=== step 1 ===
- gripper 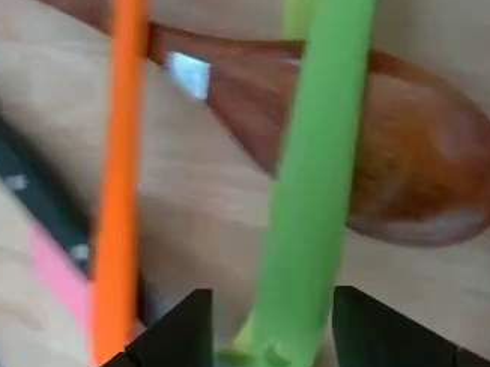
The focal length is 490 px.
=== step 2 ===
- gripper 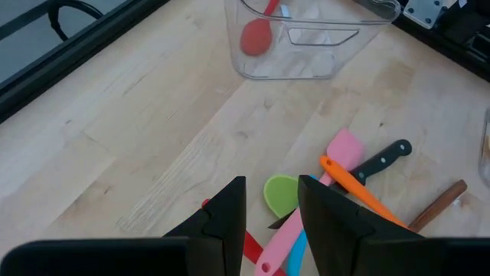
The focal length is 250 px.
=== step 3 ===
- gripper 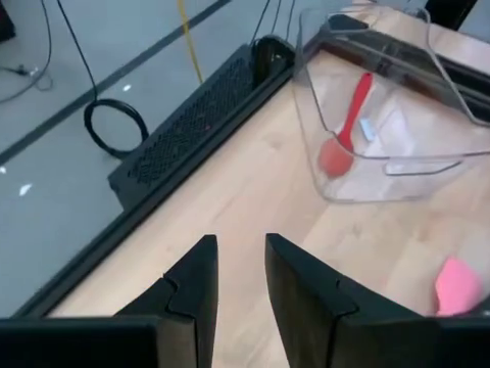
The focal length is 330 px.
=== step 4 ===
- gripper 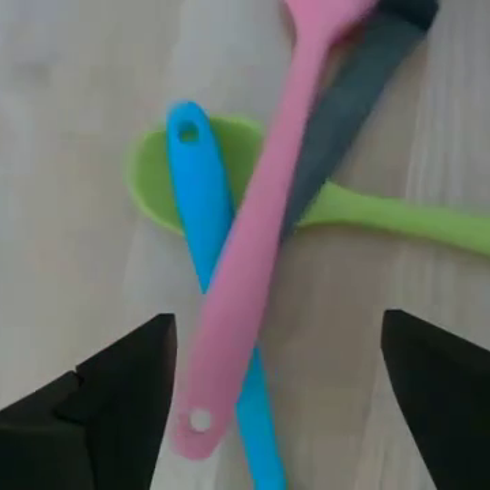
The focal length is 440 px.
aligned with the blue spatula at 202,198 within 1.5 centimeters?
no
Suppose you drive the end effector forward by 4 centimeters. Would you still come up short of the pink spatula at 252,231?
no
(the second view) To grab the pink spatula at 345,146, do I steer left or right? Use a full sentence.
To bring the tool in line with the pink spatula at 345,146, nudge it right.
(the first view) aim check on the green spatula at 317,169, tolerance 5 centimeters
yes
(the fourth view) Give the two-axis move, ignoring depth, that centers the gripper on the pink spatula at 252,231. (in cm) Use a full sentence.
For a straight-on approach to the pink spatula at 252,231, shift the end effector 0.5 centimeters left and 1.6 centimeters up.
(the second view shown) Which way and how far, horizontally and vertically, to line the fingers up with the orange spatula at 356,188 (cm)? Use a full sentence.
The sideways and vertical offset from the gripper's axis to the orange spatula at 356,188 is 10.0 centimeters right and 7.6 centimeters down.
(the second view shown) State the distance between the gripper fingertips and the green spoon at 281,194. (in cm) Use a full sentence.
The distance from the fingertips to the green spoon at 281,194 is 15.0 centimeters.
